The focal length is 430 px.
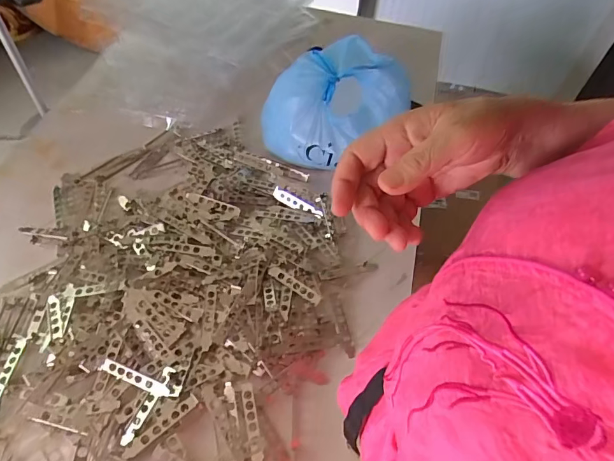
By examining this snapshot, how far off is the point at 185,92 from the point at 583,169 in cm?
111.6

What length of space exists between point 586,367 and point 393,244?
0.470ft

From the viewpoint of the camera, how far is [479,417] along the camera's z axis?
0.765 ft

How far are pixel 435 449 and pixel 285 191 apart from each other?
2.377 feet

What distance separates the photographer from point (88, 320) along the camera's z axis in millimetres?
732

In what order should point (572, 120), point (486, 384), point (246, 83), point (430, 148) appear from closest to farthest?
point (486, 384) → point (430, 148) → point (572, 120) → point (246, 83)

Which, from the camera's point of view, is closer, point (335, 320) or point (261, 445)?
point (261, 445)

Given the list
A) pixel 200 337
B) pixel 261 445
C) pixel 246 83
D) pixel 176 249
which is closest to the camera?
pixel 261 445

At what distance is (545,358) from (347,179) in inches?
6.74

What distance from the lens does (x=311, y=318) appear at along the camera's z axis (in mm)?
767

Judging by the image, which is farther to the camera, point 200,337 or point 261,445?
point 200,337

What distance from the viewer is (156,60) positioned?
1.167 meters

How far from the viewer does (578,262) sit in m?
0.244

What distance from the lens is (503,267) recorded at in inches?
10.85

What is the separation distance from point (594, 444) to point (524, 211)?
0.143 meters

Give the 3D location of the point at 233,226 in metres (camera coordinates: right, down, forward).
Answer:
(-0.150, -0.008, 0.873)

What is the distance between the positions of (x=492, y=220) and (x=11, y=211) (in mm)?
911

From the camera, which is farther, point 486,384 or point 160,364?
point 160,364

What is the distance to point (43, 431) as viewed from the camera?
63.5cm

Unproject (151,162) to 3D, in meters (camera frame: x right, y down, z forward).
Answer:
(-0.352, -0.155, 0.971)

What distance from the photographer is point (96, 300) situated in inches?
29.25

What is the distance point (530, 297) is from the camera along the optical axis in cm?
25.2

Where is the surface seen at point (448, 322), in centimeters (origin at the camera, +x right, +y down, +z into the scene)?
(9.2, 6.0, 27.9)
